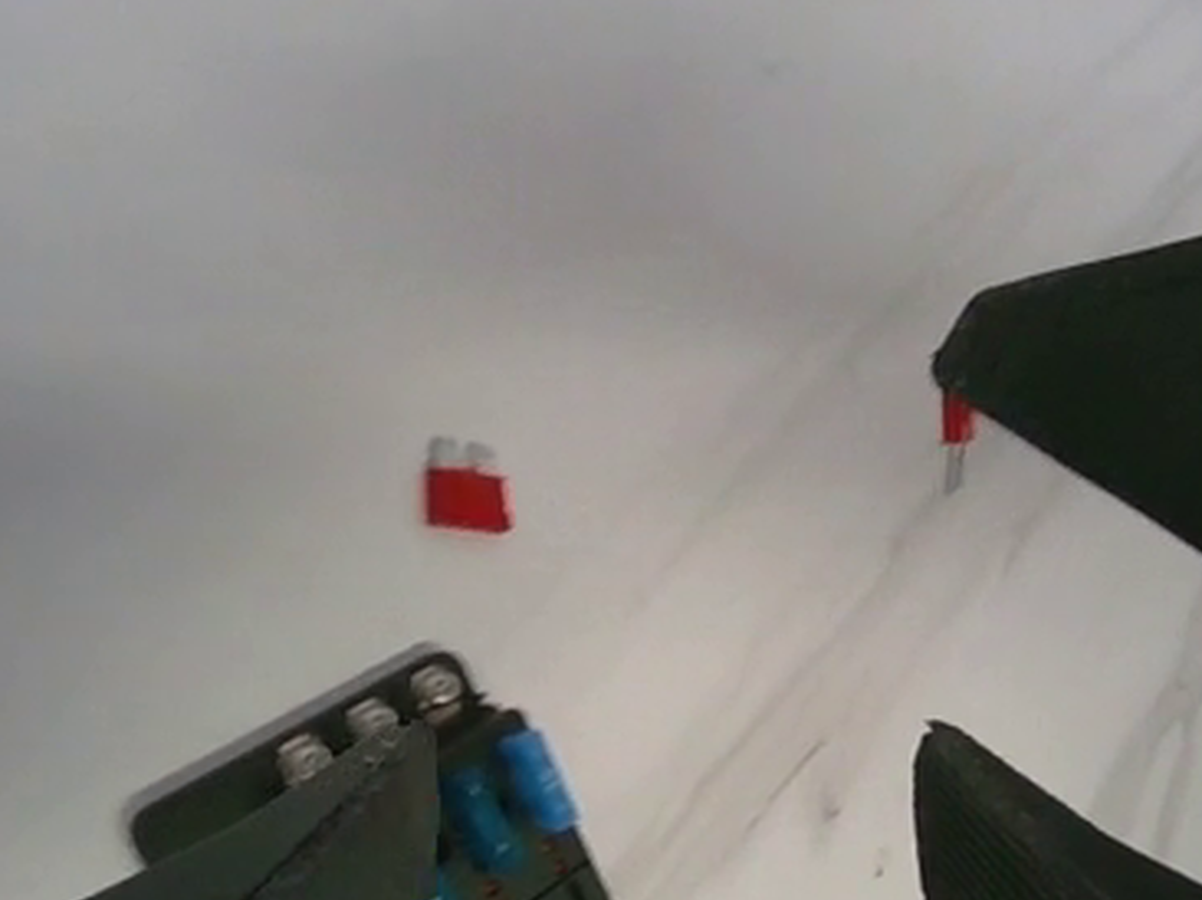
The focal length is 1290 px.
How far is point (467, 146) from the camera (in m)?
0.29
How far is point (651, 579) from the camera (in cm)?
29.8
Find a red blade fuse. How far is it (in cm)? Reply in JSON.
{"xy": [960, 412], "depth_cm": 16.9}
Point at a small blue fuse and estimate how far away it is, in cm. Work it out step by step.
Position in the image: (530, 766)
Opposite edges: (516, 735), (557, 828)
Size in pixels = √((557 - 516)² + (828 - 735)²) = 102 px
Actual size ≈ 1.8 cm
Distance from the camera = focal length × actual size / size in pixels = 1290 × 1.8 / 102 = 22.8 cm
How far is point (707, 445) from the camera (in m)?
0.32
